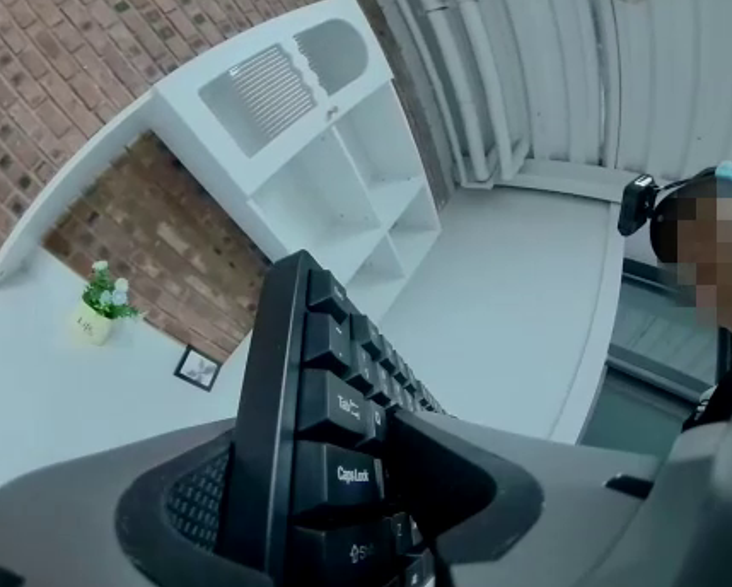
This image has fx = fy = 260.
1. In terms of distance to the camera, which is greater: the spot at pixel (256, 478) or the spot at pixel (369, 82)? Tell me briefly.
The spot at pixel (369, 82) sits farther back.
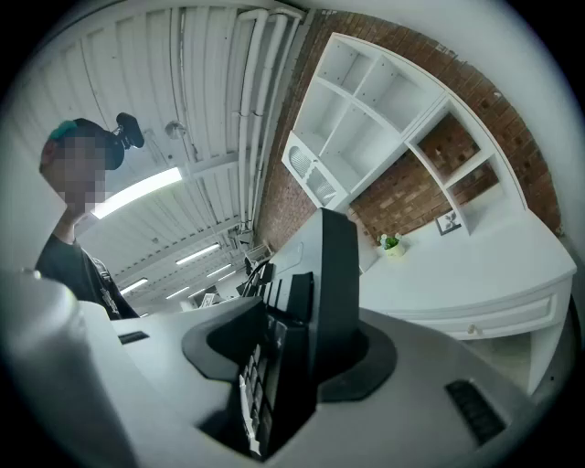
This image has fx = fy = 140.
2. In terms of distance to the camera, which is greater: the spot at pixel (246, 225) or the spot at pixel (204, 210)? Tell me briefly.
The spot at pixel (246, 225) sits farther back.
